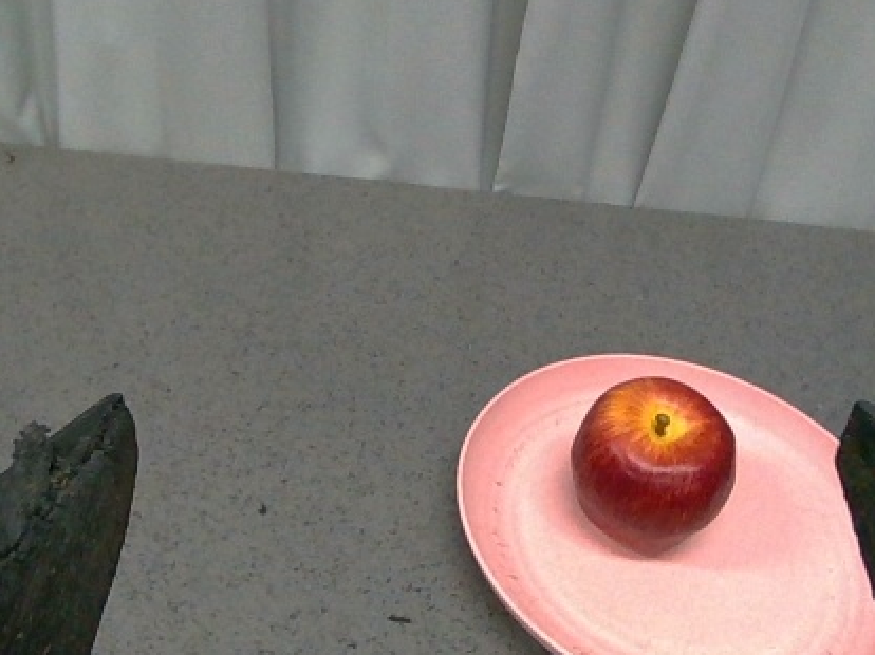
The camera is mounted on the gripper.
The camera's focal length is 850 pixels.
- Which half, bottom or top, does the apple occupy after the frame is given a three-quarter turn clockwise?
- top
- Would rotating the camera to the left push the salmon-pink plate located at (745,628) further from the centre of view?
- yes
